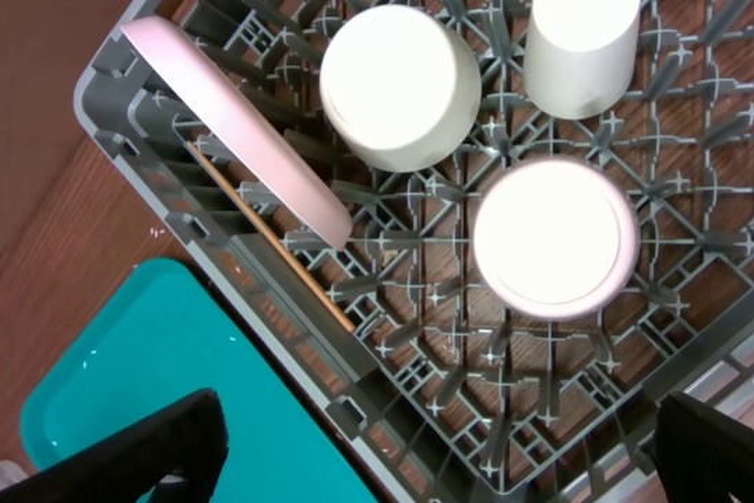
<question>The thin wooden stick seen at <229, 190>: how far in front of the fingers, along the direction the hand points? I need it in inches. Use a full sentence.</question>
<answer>In the pointing direction, the distance still to close between the jaws and the thin wooden stick seen at <229, 190> is 13.1 in.</answer>
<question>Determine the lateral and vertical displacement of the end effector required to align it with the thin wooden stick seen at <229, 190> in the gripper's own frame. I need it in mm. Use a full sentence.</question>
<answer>Aligning the claw with the thin wooden stick seen at <229, 190> in the tool frame takes 198 mm to the left and 54 mm down.</answer>
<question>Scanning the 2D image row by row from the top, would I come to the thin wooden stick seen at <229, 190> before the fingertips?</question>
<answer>Yes.</answer>
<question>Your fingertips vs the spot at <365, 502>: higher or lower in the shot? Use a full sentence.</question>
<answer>The fingertips are higher in the shot.</answer>
